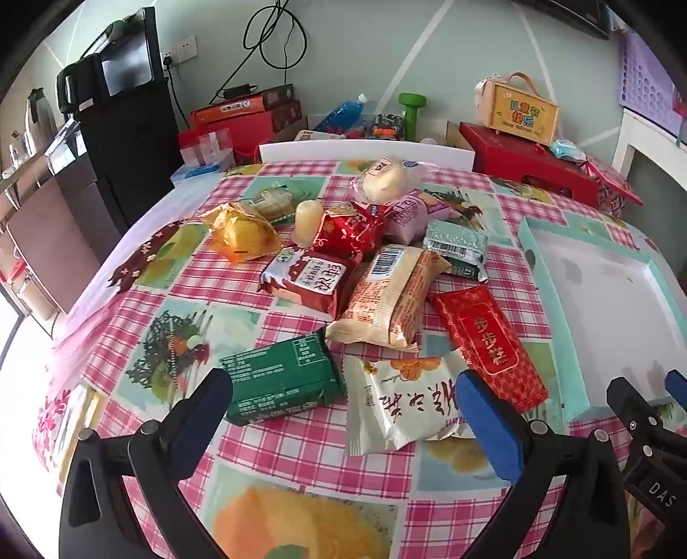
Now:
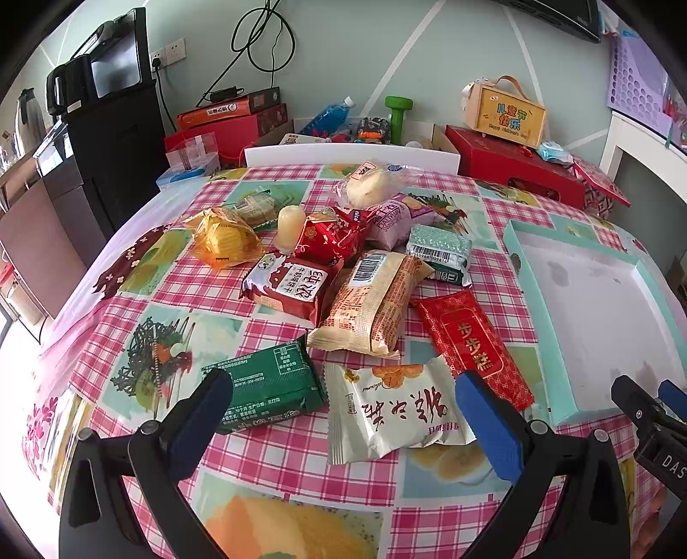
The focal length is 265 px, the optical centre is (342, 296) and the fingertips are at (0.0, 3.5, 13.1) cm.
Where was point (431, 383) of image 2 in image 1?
[448, 376]
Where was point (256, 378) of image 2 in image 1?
[275, 369]
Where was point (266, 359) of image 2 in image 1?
[285, 351]
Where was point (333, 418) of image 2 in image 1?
[351, 410]
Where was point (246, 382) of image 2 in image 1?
[265, 373]
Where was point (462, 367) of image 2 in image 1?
[478, 361]
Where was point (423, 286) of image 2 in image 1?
[440, 281]
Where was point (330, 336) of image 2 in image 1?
[349, 329]
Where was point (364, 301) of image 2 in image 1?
[383, 294]
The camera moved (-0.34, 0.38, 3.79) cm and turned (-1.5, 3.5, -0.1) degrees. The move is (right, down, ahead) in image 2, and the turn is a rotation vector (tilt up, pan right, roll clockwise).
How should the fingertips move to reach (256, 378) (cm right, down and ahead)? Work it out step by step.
Match in image 1: (275, 369)
Lens distortion: too large to triangulate
Depth by eye ≈ 14.8 cm
Right of the camera ≈ -5.1 cm
Down from the camera ≈ 5.0 cm
Offset = (right, down, depth) - fingertips = (-5.1, 5.0, 14.8) - (0.0, 3.5, 13.1) = (-5.1, 1.5, 1.7) cm
If I closed now, would that point be between the fingertips? no
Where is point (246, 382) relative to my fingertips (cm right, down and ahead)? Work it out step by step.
Match in image 1: (265, 373)
Lens distortion: too large to triangulate
Depth by eye ≈ 14.6 cm
Right of the camera ≈ -5.8 cm
Down from the camera ≈ 5.2 cm
Offset = (right, down, depth) - fingertips = (-5.8, 5.2, 14.6) - (0.0, 3.5, 13.1) = (-5.8, 1.7, 1.5) cm
If I closed now, would that point be between the fingertips? no
